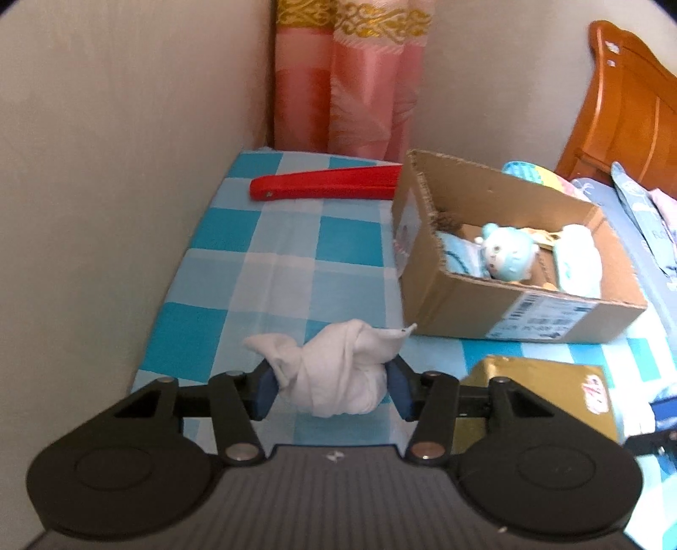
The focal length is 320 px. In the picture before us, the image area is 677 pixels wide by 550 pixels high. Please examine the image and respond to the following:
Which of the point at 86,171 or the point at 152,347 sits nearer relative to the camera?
the point at 86,171

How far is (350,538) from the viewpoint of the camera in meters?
0.04

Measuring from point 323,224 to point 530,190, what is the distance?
0.657 ft

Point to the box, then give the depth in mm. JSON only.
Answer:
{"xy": [460, 313], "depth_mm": 181}

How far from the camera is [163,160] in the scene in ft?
0.60

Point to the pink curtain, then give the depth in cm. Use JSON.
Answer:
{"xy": [350, 81], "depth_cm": 34.7}

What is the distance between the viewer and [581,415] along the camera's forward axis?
0.11 meters

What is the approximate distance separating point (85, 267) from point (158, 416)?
0.10m

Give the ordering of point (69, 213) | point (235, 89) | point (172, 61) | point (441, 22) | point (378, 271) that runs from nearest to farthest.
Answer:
point (69, 213)
point (172, 61)
point (378, 271)
point (235, 89)
point (441, 22)

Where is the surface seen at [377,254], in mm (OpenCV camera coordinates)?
(36, -25, 258)

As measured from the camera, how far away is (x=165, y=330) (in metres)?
0.19

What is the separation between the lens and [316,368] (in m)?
0.13

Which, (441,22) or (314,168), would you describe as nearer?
(314,168)

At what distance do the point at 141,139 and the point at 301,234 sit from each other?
152mm

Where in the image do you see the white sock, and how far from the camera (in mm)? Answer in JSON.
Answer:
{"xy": [338, 377], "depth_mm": 131}

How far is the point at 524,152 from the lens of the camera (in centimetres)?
94.4

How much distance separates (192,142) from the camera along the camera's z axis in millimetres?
222

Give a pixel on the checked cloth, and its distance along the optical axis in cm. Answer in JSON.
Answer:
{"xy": [271, 262], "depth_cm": 24.1}

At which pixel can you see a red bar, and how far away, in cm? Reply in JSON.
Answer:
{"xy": [326, 188], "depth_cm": 29.5}

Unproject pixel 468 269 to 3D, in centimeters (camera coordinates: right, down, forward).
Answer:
(9.0, -1.0, 19.9)

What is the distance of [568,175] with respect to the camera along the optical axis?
807mm

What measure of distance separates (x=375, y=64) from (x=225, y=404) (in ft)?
1.29
